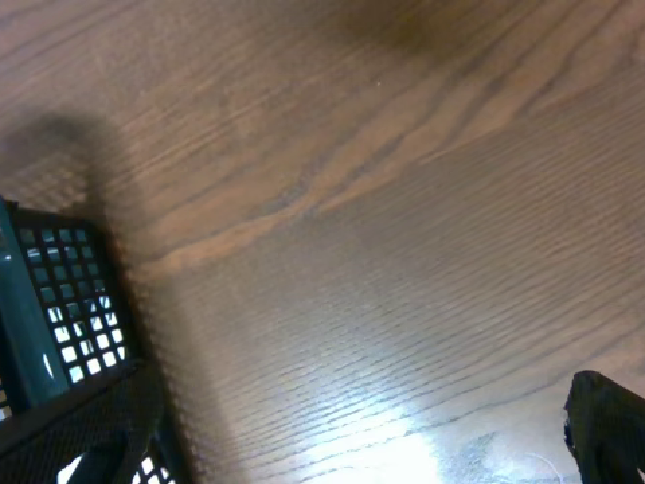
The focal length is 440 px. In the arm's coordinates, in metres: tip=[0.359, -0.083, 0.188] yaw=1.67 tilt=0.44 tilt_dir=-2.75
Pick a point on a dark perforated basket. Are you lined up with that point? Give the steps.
Dark perforated basket: at (12, 260)
Spot straight below the gripper: (401, 289)
Offset right in the image ≈ -0.210 m
Offset up in the image ≈ 0.020 m
Image right, in the arm's axes = (cos(yaw), sin(yaw)) = (cos(1.67), sin(1.67)) = (-0.099, 0.995)
Image up, in the arm's axes = (-sin(yaw), cos(yaw)) = (-0.995, -0.099)
Move = offset right × image right + offset up × image up = -0.210 × (-0.099, 0.995) + 0.020 × (-0.995, -0.099) = (0.001, -0.211) m
New position = tip + move = (0.359, -0.083) + (0.001, -0.211) = (0.360, -0.294) m
Length of the move = √(0.001² + (-0.211)²) = 0.211 m
Lined up (within 0.02 m)? 0.211 ≥ 0.02, so no
